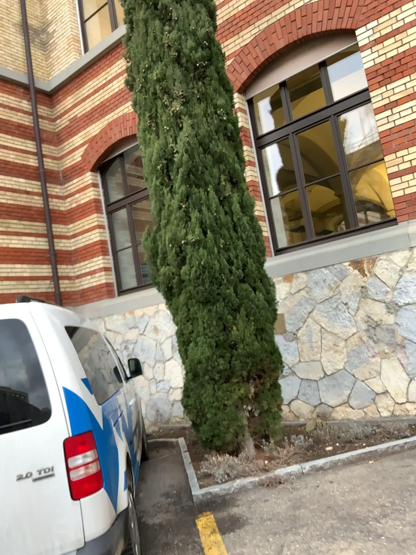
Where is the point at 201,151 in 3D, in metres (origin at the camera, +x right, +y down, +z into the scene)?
(-0.06, -1.21, 4.69)

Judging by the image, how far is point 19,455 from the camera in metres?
2.22

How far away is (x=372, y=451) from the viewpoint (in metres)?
4.28

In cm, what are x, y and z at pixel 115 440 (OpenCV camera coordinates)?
(-57, 105, 289)

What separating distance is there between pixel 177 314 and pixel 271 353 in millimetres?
1010

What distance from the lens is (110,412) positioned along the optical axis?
121 inches

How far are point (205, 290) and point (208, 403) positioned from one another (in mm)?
1089

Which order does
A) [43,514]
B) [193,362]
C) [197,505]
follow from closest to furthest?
1. [43,514]
2. [197,505]
3. [193,362]

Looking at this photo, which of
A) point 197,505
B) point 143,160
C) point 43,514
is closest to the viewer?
point 43,514

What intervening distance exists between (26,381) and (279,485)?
250 cm

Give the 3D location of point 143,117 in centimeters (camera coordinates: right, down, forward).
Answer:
(-69, -166, 500)

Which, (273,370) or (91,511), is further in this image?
(273,370)

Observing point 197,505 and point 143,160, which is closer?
point 197,505

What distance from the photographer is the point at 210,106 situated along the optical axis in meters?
4.81

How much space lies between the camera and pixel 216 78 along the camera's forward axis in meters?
4.88

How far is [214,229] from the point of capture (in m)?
4.54

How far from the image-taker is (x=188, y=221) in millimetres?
4559

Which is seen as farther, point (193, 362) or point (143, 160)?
point (143, 160)

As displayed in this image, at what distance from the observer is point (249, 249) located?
466 centimetres

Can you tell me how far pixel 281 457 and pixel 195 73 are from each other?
3.95 meters

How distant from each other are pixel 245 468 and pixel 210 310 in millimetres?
1499

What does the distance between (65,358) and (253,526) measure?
188cm

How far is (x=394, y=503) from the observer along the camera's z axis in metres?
3.27
